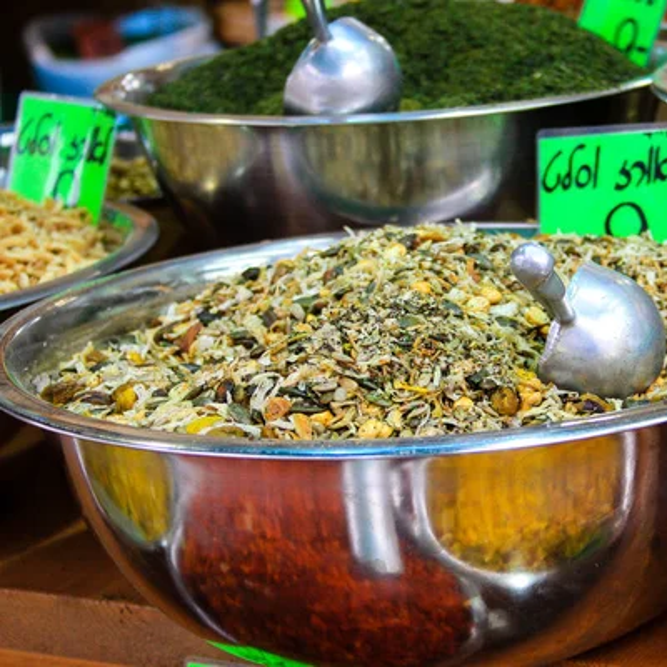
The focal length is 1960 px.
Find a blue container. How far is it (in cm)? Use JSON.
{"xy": [137, 55], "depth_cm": 276.1}
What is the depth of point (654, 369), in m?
0.950
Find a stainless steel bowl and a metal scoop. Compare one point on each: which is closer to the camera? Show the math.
Stainless steel bowl: at (352, 162), depth ≈ 119.3 cm
Metal scoop: at (594, 327), depth ≈ 93.4 cm
Comparison: 93.4 < 119.3
Closer to the camera: metal scoop
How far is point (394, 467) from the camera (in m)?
0.841
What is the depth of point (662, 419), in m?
0.847
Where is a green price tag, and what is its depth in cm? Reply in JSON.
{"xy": [617, 180], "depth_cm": 110.7}
